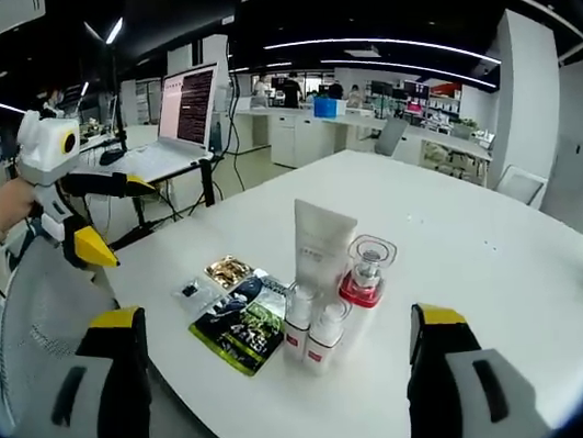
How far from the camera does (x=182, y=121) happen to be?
0.56 metres

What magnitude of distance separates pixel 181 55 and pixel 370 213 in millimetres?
4422

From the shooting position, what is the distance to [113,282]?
315 millimetres

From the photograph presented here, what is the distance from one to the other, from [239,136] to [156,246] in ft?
10.98

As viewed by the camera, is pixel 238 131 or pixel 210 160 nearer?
pixel 210 160

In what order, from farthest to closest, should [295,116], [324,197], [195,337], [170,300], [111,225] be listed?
[295,116] → [111,225] → [324,197] → [170,300] → [195,337]

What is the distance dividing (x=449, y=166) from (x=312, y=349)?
4160mm

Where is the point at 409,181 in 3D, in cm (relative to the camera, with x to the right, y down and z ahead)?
(44.2, -13.3, 77.7)

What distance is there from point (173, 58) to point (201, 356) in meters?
4.71

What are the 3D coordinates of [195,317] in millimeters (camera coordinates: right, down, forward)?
(-133, 142, 286)

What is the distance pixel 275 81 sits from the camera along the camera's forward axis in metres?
4.53

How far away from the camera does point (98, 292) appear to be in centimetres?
27.9

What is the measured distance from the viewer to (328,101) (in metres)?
2.48

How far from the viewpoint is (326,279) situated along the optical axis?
0.667ft

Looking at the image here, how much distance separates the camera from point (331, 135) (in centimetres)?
275.5

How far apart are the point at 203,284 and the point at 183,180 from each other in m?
1.80

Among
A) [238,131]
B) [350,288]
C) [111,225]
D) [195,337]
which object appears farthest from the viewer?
[238,131]

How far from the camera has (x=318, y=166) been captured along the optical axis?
2.898 ft

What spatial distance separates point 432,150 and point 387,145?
8.040ft

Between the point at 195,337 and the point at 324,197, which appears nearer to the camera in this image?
the point at 195,337

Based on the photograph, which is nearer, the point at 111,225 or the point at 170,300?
the point at 170,300

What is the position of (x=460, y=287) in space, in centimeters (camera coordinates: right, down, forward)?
(31.1, 12.9, 32.7)

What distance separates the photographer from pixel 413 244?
0.45m
